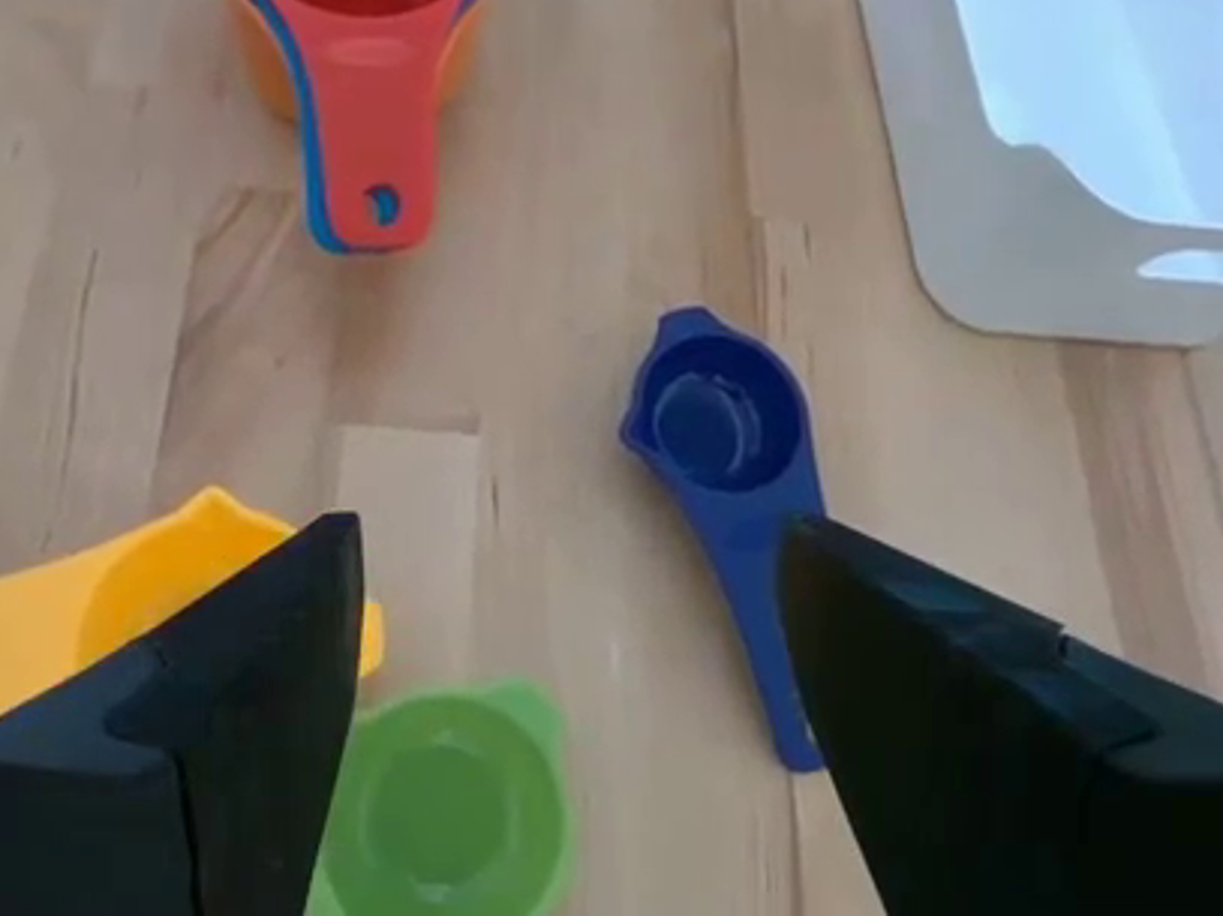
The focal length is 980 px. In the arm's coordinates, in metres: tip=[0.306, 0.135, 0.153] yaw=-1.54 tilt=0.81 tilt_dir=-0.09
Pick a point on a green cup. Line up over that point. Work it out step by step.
Green cup: at (437, 797)
Going straight down, the gripper lands at: (459, 704)
Error right in the picture: about -0.005 m
Error up in the picture: about -0.022 m
Picture right, in the arm's axes = (cos(yaw), sin(yaw)) = (cos(-1.54), sin(-1.54)) = (0.031, -1.000)
Picture up, in the arm's axes = (-sin(yaw), cos(yaw)) = (1.000, 0.031)
Move = error right * picture right + error up * picture up = -0.005 * (0.031, -1.000) + (-0.022) * (1.000, 0.031) = (-0.022, 0.004) m
New position = tip + move = (0.306, 0.135) + (-0.022, 0.004) = (0.284, 0.139) m
Length of the move = sqrt((-0.022)^2 + 0.004^2) = 0.022 m
Already lined up (within 0.02 m)? 0.022 >= 0.02, so no
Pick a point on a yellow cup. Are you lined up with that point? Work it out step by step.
Yellow cup: at (31, 644)
Going straight down, the gripper lands at: (459, 704)
Error right in the picture: about -0.102 m
Error up in the picture: about 0.009 m
Picture right, in the arm's axes = (cos(yaw), sin(yaw)) = (cos(-1.54), sin(-1.54)) = (0.031, -1.000)
Picture up, in the arm's axes = (-sin(yaw), cos(yaw)) = (1.000, 0.031)
Move = error right * picture right + error up * picture up = -0.102 * (0.031, -1.000) + 0.009 * (1.000, 0.031) = (0.006, 0.102) m
New position = tip + move = (0.306, 0.135) + (0.006, 0.102) = (0.312, 0.237) m
Length of the move = sqrt(0.006^2 + 0.102^2) = 0.102 m
Lined up (within 0.02 m)? 0.102 >= 0.02, so no
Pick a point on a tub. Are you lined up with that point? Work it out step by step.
Tub: at (1008, 166)
Going straight down, the gripper lands at: (459, 704)
Error right in the picture: about 0.161 m
Error up in the picture: about 0.155 m
Picture right, in the arm's axes = (cos(yaw), sin(yaw)) = (cos(-1.54), sin(-1.54)) = (0.031, -1.000)
Picture up, in the arm's axes = (-sin(yaw), cos(yaw)) = (1.000, 0.031)
Move = error right * picture right + error up * picture up = 0.161 * (0.031, -1.000) + 0.155 * (1.000, 0.031) = (0.160, -0.156) m
New position = tip + move = (0.306, 0.135) + (0.160, -0.156) = (0.466, -0.021) m
Length of the move = sqrt(0.160^2 + (-0.156)^2) = 0.223 m
Lined up (within 0.02 m)? 0.223 >= 0.02, so no
